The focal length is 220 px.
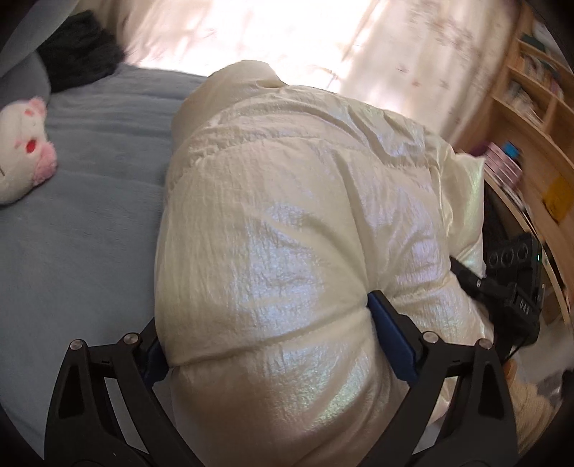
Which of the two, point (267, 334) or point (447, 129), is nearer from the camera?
point (267, 334)

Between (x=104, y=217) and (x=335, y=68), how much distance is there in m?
1.245

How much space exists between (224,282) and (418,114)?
1573 millimetres

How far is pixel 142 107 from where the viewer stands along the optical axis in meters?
0.358

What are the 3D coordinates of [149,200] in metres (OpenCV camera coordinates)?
(-0.172, -0.039, 0.244)

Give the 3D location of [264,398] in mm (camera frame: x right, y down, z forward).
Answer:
(-7, 58, 61)

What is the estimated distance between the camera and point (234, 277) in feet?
0.255

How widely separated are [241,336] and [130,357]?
0.043 meters

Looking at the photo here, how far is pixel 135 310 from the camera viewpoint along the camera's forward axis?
0.165 m

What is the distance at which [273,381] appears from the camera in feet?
0.210

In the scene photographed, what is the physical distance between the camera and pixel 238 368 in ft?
0.214

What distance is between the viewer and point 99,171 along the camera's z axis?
0.232 meters

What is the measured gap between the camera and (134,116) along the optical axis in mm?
332

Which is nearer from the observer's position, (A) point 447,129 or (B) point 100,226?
(B) point 100,226

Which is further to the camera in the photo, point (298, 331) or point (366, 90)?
point (366, 90)

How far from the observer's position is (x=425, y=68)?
2.863 ft

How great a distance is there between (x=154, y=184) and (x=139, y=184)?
0.022 meters

